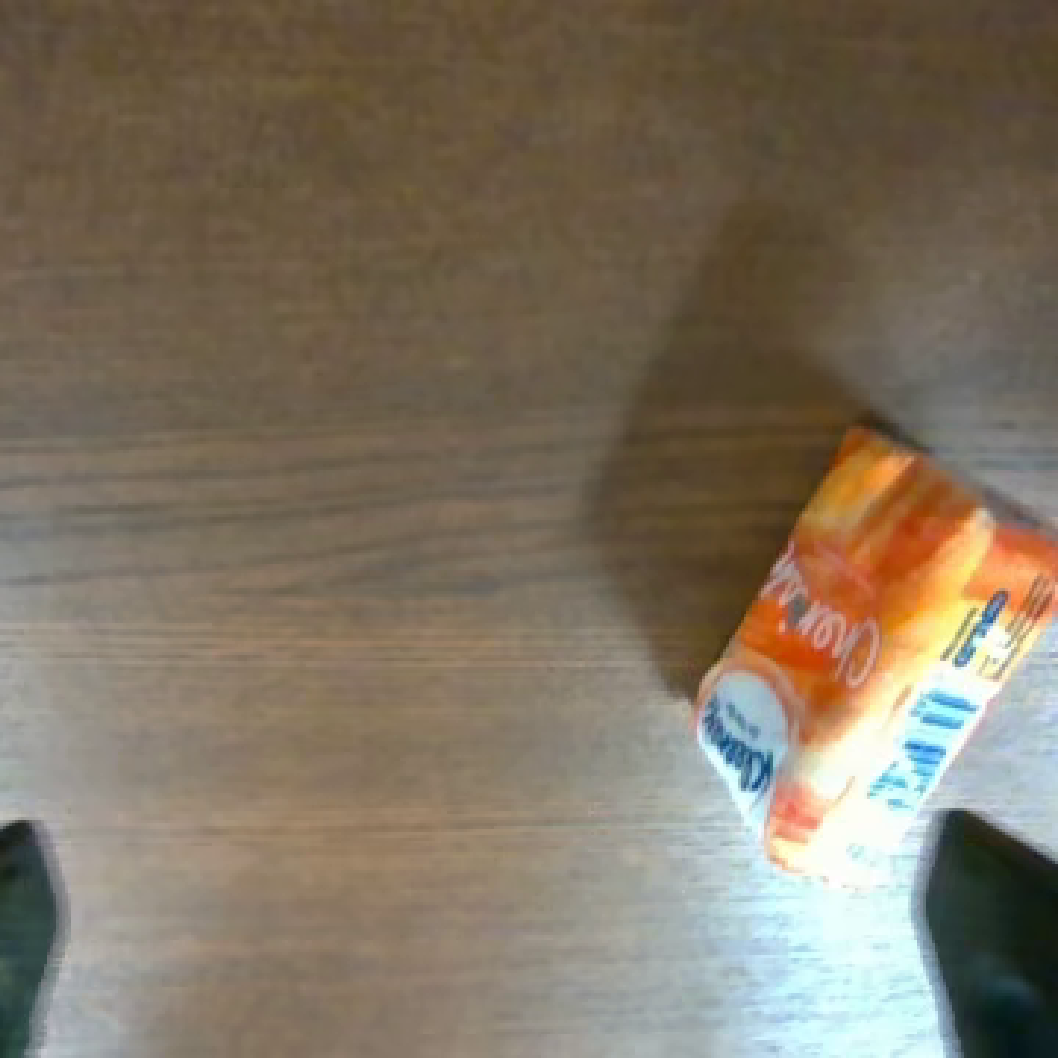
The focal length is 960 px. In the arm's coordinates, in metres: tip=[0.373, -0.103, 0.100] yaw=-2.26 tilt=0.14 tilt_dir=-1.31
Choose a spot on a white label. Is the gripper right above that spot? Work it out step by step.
White label: at (745, 718)
Spot straight below the gripper: (450, 514)
Error right in the image ≈ 0.058 m
Error up in the image ≈ -0.035 m
Image right, in the arm's axes = (cos(yaw), sin(yaw)) = (cos(-2.26), sin(-2.26)) = (-0.636, -0.772)
Image up, in the arm's axes = (-sin(yaw), cos(yaw)) = (0.772, -0.636)
Move = error right × image right + error up × image up = 0.058 × (-0.636, -0.772) + (-0.035) × (0.772, -0.636) = (-0.064, -0.023) m
New position = tip + move = (0.373, -0.103) + (-0.064, -0.023) = (0.309, -0.126) m
Length of the move = √((-0.064)² + (-0.023)²) = 0.068 m
Lined up (within 0.02 m)? 0.068 ≥ 0.02, so no
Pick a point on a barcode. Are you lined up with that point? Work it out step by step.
Barcode: at (941, 718)
Spot straight below the gripper: (450, 514)
Error right in the image ≈ 0.081 m
Error up in the image ≈ -0.020 m
Image right, in the arm's axes = (cos(yaw), sin(yaw)) = (cos(-2.26), sin(-2.26)) = (-0.636, -0.772)
Image up, in the arm's axes = (-sin(yaw), cos(yaw)) = (0.772, -0.636)
Move = error right × image right + error up × image up = 0.081 × (-0.636, -0.772) + (-0.020) × (0.772, -0.636) = (-0.067, -0.050) m
New position = tip + move = (0.373, -0.103) + (-0.067, -0.050) = (0.306, -0.153) m
Length of the move = √((-0.067)² + (-0.050)²) = 0.084 m
Lined up (within 0.02 m)? 0.084 ≥ 0.02, so no
